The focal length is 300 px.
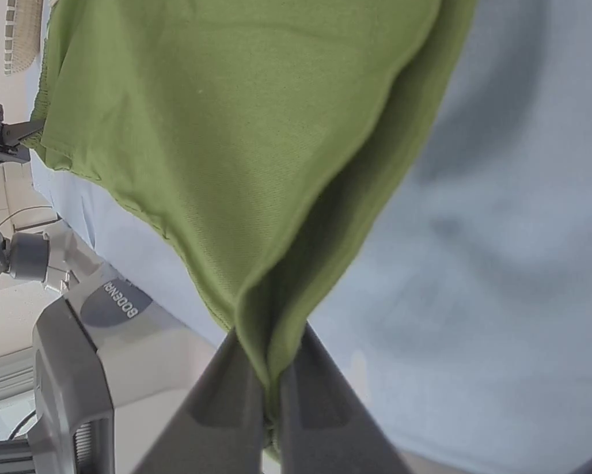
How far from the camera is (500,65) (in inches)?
2.32

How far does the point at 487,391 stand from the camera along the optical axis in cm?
9.0

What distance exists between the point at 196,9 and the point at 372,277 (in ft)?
0.468

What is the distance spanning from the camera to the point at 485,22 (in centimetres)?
5.6

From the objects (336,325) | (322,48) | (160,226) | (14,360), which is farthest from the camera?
(14,360)

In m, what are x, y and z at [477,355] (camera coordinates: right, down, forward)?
(0.057, 0.040, 0.089)

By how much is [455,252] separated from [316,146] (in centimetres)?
5.6

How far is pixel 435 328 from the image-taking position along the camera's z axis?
0.095 meters

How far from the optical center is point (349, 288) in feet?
0.364

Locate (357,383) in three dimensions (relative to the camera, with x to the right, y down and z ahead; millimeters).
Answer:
(26, 62, 125)

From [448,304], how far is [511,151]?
48mm

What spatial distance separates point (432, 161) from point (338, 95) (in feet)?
0.120

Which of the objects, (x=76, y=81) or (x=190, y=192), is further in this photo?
(x=76, y=81)

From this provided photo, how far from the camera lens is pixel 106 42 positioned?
16.9 cm

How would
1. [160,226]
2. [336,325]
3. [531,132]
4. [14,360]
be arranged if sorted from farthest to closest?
[14,360] > [160,226] > [336,325] > [531,132]

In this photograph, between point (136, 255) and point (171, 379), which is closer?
point (171, 379)

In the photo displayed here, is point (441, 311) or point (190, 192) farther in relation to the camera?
point (190, 192)

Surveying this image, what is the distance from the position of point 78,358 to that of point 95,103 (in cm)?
21.2

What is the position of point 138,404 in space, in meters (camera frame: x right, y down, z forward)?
(-0.103, 0.121, 0.184)

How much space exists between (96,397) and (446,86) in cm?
25.8

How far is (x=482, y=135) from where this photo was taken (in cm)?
6.9

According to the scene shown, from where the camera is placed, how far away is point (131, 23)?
13.9 cm

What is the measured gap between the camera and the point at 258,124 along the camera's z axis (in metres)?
0.110
